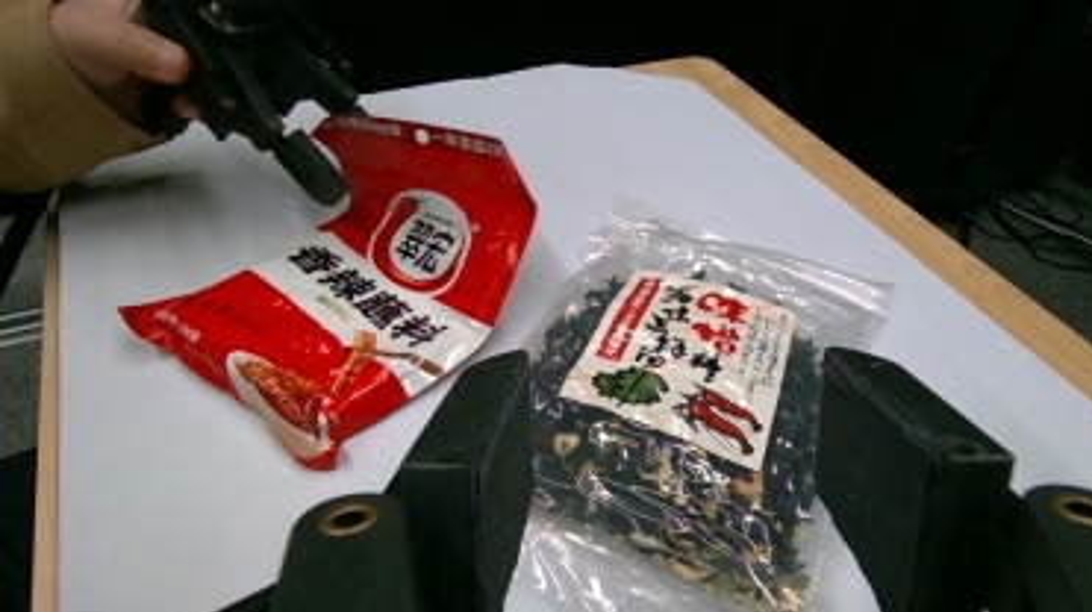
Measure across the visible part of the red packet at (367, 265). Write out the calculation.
Real size ≈ 19.4 cm
Opposite edges: (227, 394), (503, 141)
Size in the image = √((503 - 227)² + (394 - 141)²) = 374 px
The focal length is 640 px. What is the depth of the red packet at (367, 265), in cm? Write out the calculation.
Depth = focal length × real size / size in the image = 640 × 19.4 / 374 = 33.2 cm
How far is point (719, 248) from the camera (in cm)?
42.0
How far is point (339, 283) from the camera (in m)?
0.367
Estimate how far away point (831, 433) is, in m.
0.094
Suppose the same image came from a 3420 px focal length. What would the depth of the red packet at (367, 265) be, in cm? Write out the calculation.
Depth = focal length × real size / size in the image = 3420 × 19.4 / 374 = 177.4 cm
